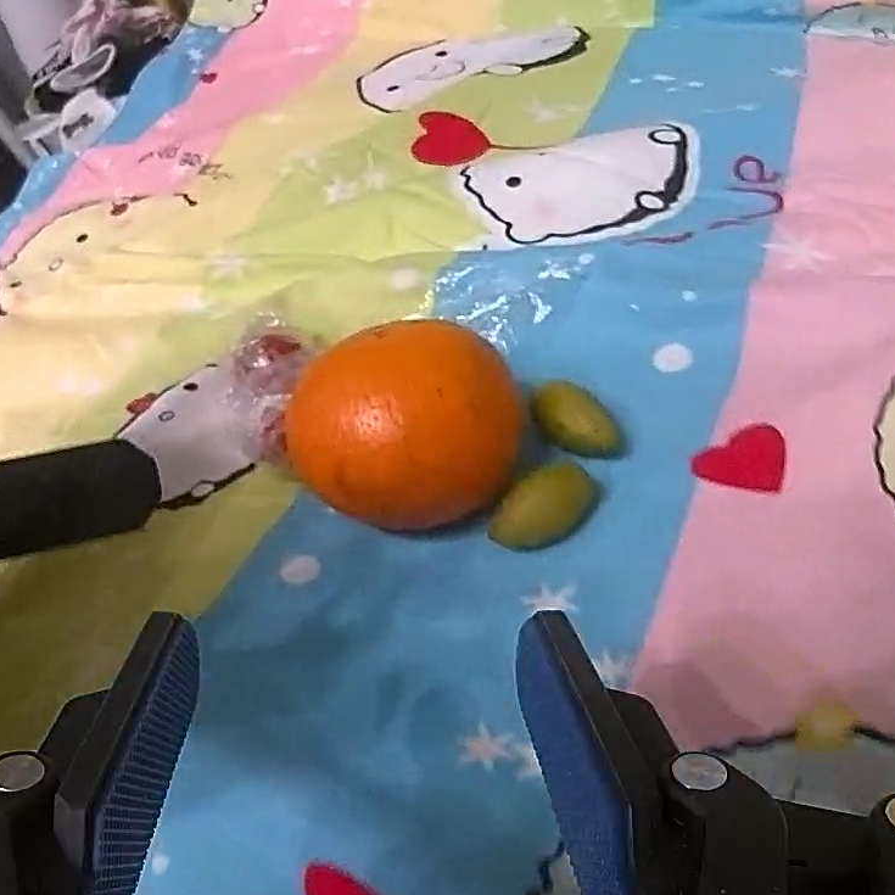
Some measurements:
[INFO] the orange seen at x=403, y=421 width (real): 64 mm
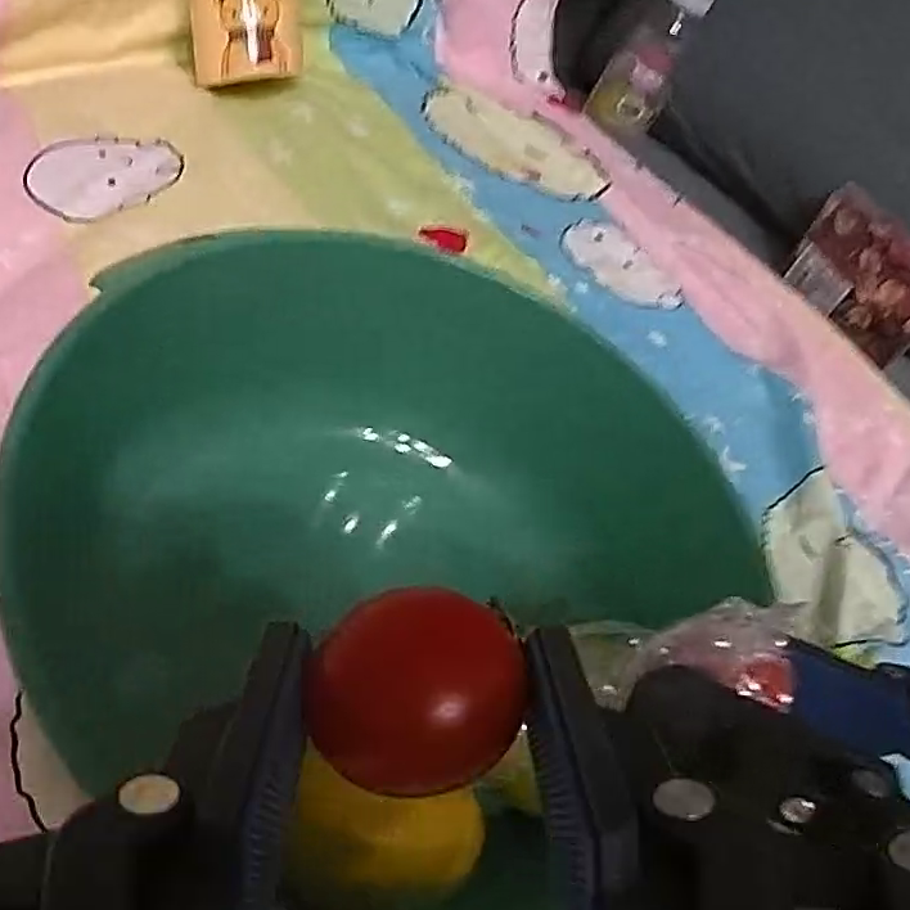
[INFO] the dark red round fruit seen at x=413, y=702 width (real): 31 mm
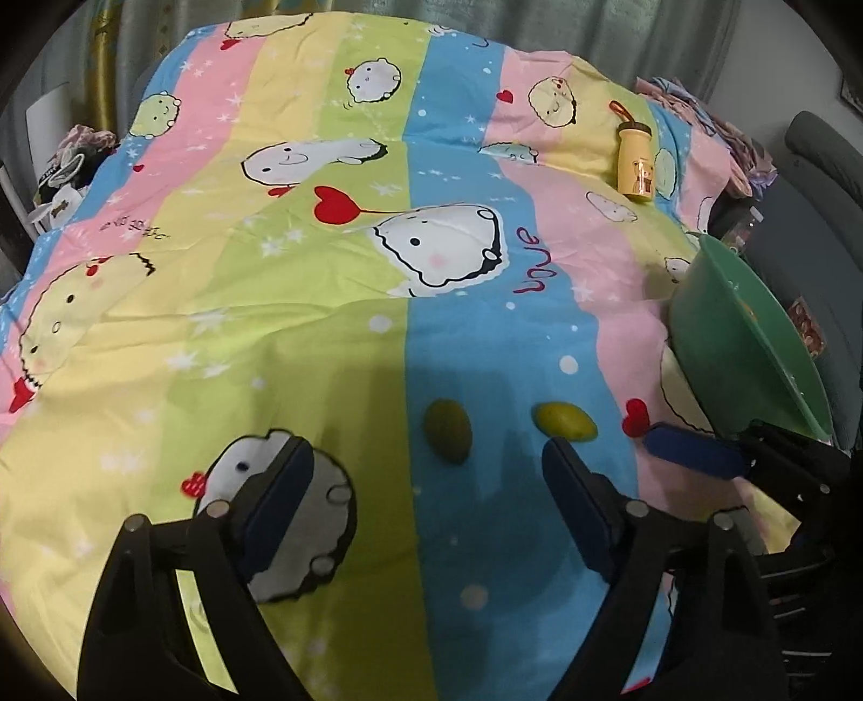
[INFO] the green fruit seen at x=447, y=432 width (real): 21 mm
